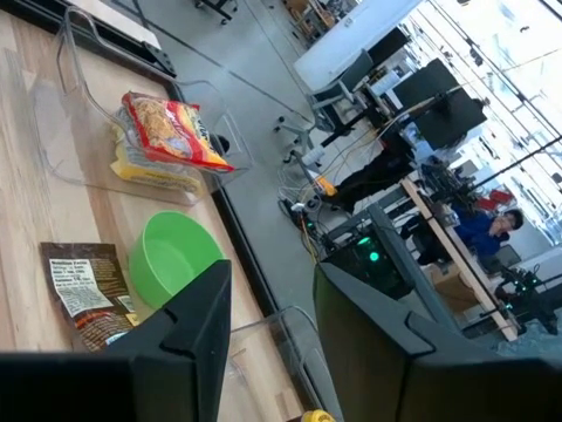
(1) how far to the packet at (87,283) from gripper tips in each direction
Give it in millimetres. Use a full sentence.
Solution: The TCP reaches the packet at (87,283) after a tool-frame translation of 153 millimeters left, 130 millimeters down and 213 millimeters forward.
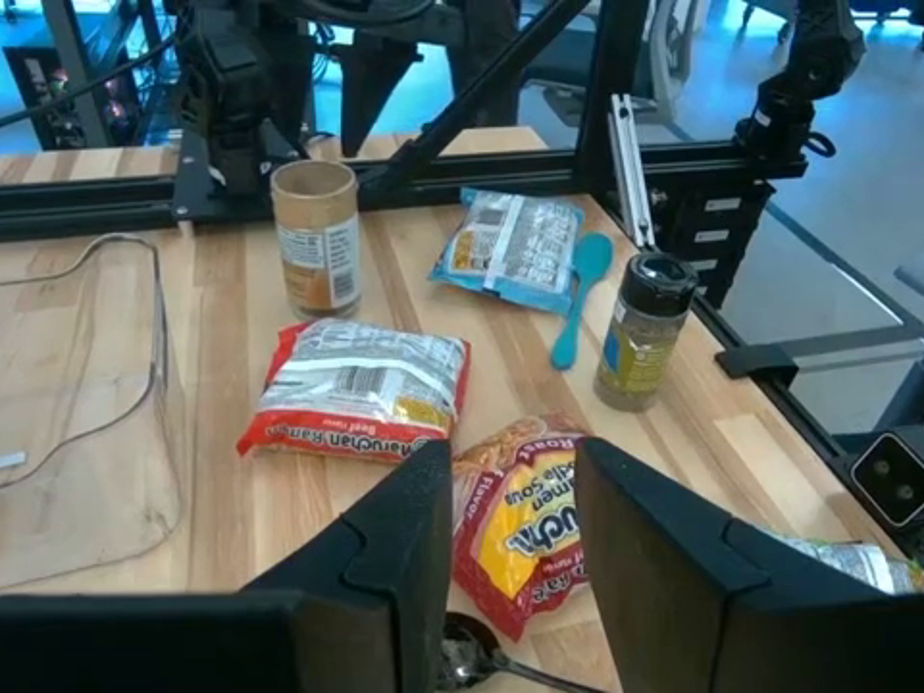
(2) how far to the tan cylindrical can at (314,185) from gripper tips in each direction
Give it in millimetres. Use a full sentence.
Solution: The TCP reaches the tan cylindrical can at (314,185) after a tool-frame translation of 121 millimeters left, 15 millimeters up and 369 millimeters forward.
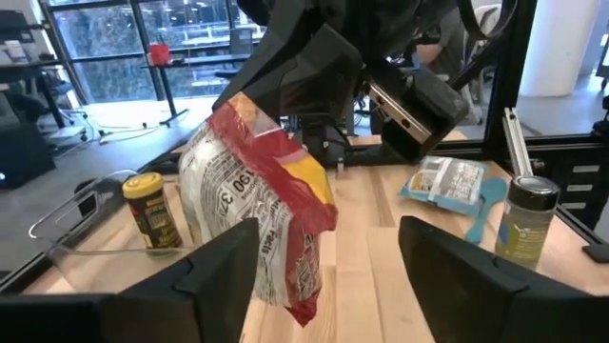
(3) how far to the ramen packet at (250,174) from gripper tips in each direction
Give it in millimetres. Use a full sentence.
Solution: The TCP reaches the ramen packet at (250,174) after a tool-frame translation of 34 millimeters left, 10 millimeters up and 27 millimeters forward.
